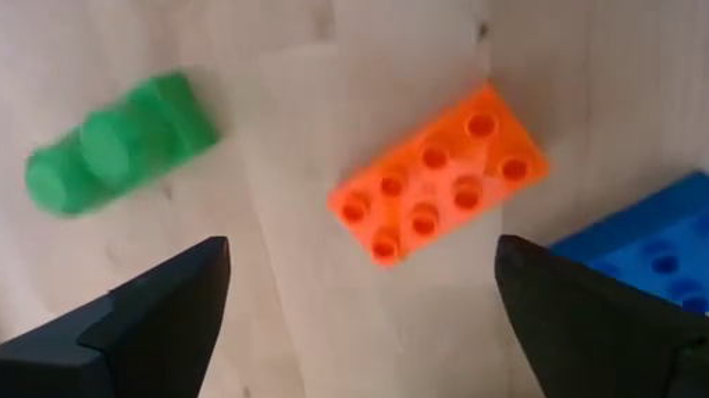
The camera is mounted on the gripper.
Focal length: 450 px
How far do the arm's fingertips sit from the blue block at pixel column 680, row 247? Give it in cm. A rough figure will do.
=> 9cm.
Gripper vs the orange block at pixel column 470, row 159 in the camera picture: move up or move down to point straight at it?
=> Up.
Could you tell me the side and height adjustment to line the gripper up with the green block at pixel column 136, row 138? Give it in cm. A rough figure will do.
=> 7cm to the left, 2cm up.
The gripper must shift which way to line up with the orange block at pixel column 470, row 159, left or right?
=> Right.
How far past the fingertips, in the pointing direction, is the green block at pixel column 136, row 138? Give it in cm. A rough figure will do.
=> 4cm.
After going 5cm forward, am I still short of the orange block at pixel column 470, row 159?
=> Nope.
